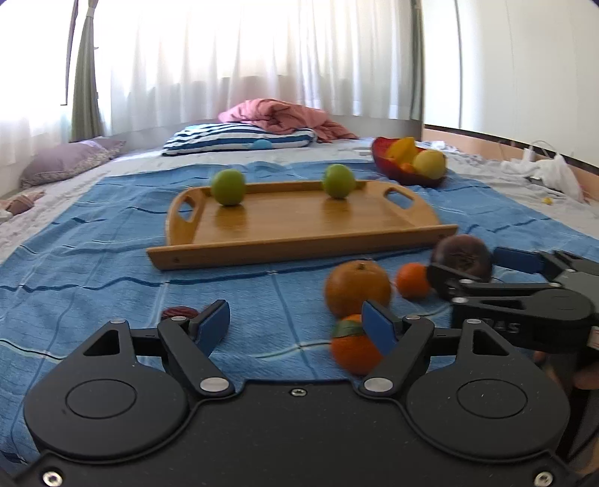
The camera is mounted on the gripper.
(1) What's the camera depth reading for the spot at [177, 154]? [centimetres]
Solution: 113.3
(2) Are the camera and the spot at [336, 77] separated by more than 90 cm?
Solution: yep
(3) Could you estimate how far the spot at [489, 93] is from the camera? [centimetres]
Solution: 105.9
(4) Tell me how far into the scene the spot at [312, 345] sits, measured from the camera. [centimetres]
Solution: 18.0
